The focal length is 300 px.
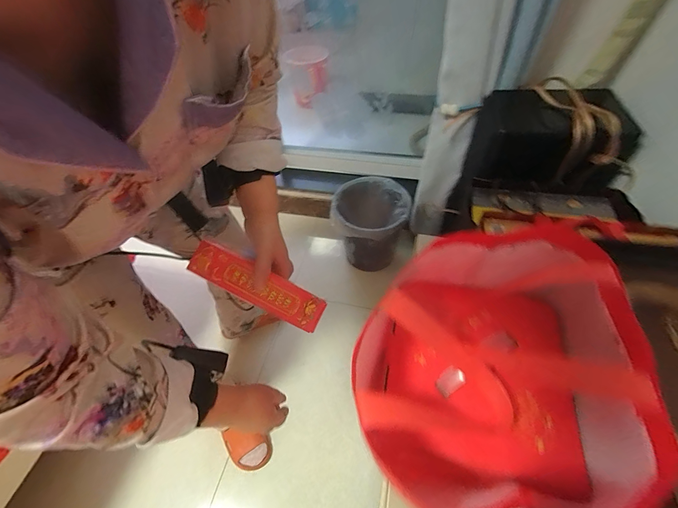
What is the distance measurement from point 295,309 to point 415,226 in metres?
0.88

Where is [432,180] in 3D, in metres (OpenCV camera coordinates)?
(0.302, -0.236, 0.966)

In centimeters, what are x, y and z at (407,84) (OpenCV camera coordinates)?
(31.2, -78.0, 137.9)

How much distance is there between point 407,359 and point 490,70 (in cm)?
69.8

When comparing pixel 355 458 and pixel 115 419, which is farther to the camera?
pixel 355 458

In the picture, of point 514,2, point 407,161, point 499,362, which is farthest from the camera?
point 407,161

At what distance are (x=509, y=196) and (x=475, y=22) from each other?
37.6cm

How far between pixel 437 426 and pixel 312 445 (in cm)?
66.0

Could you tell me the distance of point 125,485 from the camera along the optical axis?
80.6 centimetres

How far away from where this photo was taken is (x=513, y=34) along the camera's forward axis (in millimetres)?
640

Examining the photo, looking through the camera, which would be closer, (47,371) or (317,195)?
(47,371)

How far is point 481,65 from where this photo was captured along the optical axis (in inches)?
26.99

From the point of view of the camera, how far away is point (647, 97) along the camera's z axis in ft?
2.17

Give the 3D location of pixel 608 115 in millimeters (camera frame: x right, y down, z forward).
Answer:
(529, -273, 591)

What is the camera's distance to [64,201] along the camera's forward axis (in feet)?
0.67

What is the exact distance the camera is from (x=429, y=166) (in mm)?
980

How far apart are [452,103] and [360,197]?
17.46 inches

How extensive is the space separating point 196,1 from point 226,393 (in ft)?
1.34

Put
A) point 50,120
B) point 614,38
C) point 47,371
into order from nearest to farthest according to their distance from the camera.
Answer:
point 50,120 → point 47,371 → point 614,38

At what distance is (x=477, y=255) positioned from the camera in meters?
0.36

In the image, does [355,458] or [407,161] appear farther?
[407,161]

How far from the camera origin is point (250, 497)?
76.1 centimetres

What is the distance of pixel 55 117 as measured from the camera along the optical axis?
0.17 m
